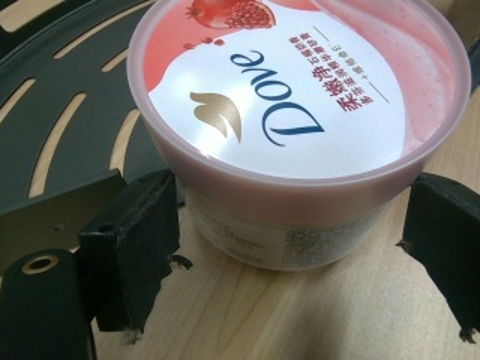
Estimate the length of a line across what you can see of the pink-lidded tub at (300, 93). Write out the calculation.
True size ≈ 6.6 cm
Edge pixels: (152, 135), (447, 135)
Size in pixels = 447 - 152 = 295 px
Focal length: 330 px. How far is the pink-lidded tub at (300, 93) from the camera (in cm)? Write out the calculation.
Distance from the camera = focal length · true size / size in pixels = 330 · 6.6 / 295 = 7.4 cm
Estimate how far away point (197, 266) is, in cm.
14.3
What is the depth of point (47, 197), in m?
0.12
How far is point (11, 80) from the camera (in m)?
0.21
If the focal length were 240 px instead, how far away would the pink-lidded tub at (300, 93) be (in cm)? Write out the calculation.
Distance from the camera = focal length · true size / size in pixels = 240 · 6.6 / 295 = 5.4 cm
